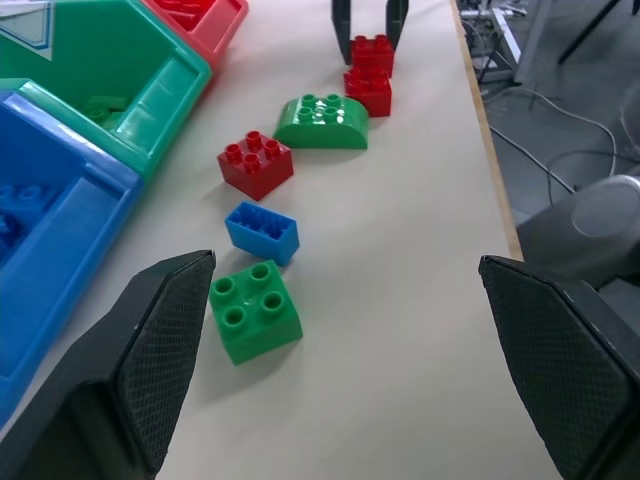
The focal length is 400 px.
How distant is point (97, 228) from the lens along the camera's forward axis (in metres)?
0.18

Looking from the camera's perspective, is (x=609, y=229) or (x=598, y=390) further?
(x=609, y=229)

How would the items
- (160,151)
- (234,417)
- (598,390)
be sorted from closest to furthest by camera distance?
(598,390), (234,417), (160,151)

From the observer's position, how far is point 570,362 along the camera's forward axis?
6.8 cm

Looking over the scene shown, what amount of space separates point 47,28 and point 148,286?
29.5 centimetres

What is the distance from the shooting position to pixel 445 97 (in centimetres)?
29.2

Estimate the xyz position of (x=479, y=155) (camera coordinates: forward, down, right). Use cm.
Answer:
(24.4, -5.3, 9.9)

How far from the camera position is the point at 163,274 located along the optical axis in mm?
78

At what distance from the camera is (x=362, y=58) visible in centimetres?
29.0

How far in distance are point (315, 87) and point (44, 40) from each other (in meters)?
0.20

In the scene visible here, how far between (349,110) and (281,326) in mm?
155

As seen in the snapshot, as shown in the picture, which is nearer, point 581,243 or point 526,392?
point 526,392

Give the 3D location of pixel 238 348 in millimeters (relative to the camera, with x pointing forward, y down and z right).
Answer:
(159, 43, -33)

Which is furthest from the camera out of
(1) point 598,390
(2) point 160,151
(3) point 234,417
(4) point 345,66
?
(4) point 345,66

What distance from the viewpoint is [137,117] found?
0.23 meters

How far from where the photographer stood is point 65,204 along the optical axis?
17.6cm

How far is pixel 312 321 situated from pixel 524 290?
0.11 meters

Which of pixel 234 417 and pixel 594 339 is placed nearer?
pixel 594 339

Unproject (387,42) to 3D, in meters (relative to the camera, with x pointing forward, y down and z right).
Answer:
(0.293, -0.148, 0.050)

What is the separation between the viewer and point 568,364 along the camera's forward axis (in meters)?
0.07

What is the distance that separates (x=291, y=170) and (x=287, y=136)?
2.9 cm

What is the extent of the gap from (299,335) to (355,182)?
0.11 m

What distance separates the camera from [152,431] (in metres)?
0.07
